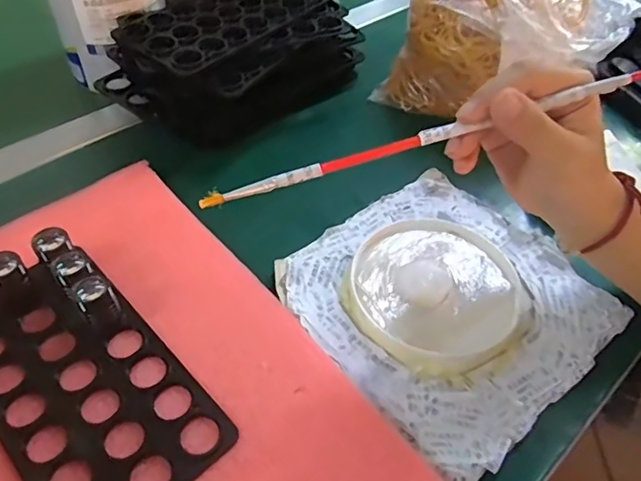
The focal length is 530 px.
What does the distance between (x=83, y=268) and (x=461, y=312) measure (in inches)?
10.03

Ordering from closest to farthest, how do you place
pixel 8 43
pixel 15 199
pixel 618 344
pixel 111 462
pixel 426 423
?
1. pixel 111 462
2. pixel 426 423
3. pixel 618 344
4. pixel 15 199
5. pixel 8 43

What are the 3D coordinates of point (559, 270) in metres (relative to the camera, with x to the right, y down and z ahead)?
(0.183, 0.023, 0.402)

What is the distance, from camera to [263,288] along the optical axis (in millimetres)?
373

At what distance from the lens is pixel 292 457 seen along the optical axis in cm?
29.8

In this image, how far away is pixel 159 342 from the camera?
33.8 centimetres

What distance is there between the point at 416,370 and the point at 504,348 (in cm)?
6.3

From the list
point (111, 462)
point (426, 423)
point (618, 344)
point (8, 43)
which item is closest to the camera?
point (111, 462)

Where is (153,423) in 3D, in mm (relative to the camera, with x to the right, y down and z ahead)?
(-96, 105, 305)

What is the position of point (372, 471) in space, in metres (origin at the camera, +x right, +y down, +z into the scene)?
(0.029, 0.128, 0.292)

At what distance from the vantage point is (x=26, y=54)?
2.441ft

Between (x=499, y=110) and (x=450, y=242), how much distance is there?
157mm

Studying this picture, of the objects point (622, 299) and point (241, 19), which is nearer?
point (622, 299)

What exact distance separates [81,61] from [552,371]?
49.7cm

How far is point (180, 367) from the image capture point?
1.077 feet

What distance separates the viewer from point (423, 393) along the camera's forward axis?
0.334 meters

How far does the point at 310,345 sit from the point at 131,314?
0.121 meters

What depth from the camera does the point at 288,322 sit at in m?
0.357

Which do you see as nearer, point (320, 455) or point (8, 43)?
point (320, 455)

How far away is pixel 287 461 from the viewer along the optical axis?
29.7 cm

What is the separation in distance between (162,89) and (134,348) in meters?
0.224

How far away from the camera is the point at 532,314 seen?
1.242 feet

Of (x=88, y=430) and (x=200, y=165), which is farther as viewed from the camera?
(x=200, y=165)
